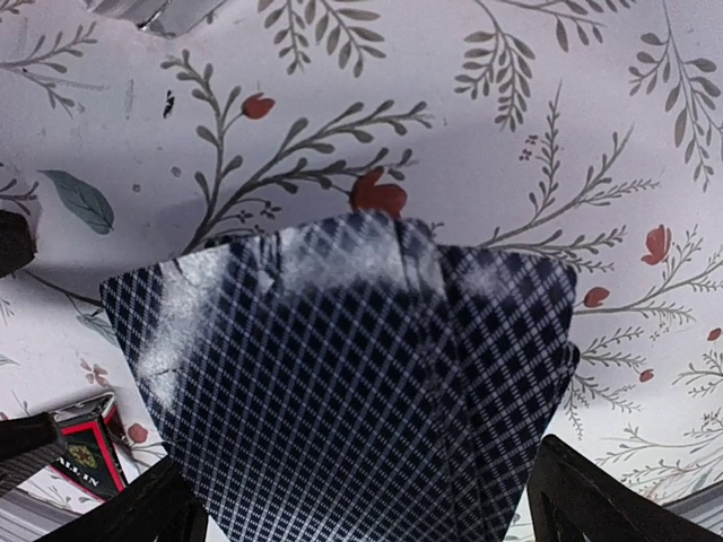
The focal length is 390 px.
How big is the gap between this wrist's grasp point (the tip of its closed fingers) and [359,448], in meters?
0.04

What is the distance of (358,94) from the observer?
0.07 metres

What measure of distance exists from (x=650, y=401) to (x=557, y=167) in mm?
101

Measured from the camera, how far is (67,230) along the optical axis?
8.0 cm

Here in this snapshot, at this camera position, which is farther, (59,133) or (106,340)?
(106,340)

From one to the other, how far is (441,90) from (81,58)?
84mm

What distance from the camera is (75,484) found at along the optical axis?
0.345 feet

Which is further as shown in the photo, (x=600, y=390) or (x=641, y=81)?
(x=600, y=390)

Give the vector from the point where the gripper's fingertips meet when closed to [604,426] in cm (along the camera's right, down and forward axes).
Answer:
(8.6, 0.5, 2.0)

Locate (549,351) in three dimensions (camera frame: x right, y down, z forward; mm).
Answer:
(29, 13, 54)

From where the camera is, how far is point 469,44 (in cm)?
6.9

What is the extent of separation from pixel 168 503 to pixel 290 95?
0.10 meters

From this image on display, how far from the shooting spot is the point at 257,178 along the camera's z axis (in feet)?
0.26

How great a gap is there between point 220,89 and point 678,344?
15.7cm

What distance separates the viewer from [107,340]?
3.64 inches

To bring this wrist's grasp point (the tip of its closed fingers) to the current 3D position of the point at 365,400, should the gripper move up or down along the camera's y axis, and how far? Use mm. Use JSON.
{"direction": "up", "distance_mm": 31}

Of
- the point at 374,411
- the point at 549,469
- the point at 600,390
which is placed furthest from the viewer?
the point at 600,390

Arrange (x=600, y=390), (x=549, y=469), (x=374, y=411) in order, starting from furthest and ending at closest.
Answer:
(x=600, y=390), (x=549, y=469), (x=374, y=411)

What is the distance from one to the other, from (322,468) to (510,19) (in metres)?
0.10

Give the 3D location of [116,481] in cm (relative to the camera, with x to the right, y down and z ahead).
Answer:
(-8.7, 7.5, 10.3)

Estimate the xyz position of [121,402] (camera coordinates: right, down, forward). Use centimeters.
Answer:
(-7.7, 4.3, 10.1)

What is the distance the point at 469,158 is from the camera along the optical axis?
0.08 meters

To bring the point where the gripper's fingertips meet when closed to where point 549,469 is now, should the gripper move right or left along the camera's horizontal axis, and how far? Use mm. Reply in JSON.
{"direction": "right", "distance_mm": 47}

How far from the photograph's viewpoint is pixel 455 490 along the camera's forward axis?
63mm

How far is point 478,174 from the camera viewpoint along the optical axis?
80mm

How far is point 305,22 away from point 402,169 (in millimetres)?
38

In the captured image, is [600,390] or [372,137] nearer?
[372,137]
